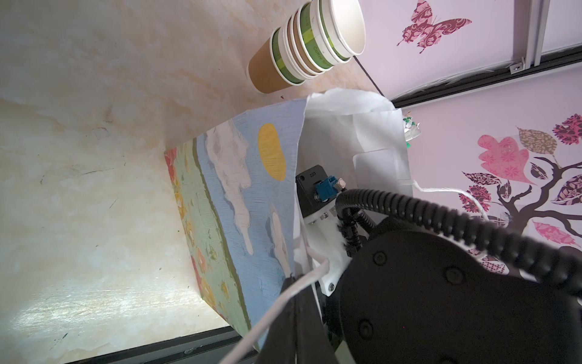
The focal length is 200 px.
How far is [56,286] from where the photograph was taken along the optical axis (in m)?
0.207

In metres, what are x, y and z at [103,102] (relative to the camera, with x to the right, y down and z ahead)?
(-0.224, -0.077, 0.238)

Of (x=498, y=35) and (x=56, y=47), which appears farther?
(x=498, y=35)

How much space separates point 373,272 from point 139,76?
1.094 ft

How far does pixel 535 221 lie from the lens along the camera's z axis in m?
0.567

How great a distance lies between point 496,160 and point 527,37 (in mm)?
325

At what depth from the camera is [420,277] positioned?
0.081m

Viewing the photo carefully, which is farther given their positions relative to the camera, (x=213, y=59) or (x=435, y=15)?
(x=435, y=15)

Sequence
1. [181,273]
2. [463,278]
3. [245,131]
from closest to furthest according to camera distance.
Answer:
[463,278], [245,131], [181,273]

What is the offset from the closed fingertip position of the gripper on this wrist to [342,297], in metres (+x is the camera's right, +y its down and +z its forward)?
(0.023, 0.003, 0.001)

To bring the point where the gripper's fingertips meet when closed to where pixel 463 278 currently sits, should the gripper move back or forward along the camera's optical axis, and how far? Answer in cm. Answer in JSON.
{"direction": "back", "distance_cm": 2.0}

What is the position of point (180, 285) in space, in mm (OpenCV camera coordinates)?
(-160, 147, 287)

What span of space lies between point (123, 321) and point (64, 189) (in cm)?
15.6

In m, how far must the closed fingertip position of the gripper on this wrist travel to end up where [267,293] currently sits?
0.038

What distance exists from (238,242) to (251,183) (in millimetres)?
54

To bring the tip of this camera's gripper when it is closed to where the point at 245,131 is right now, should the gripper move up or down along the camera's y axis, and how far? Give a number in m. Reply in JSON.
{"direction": "up", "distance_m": 0.073}

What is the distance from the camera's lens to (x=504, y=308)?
0.209 ft

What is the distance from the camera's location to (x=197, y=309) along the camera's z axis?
0.300m

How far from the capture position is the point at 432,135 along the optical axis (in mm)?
803

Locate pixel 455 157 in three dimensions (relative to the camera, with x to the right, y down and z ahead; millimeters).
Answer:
(579, -52, 731)

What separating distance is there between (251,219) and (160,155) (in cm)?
22.1

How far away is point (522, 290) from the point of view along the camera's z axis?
0.209ft

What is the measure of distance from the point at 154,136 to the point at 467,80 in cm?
99.8

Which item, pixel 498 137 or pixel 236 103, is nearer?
pixel 236 103

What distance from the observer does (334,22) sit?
23.9cm

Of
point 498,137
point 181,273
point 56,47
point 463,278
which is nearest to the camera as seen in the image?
point 463,278

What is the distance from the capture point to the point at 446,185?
72.9 centimetres
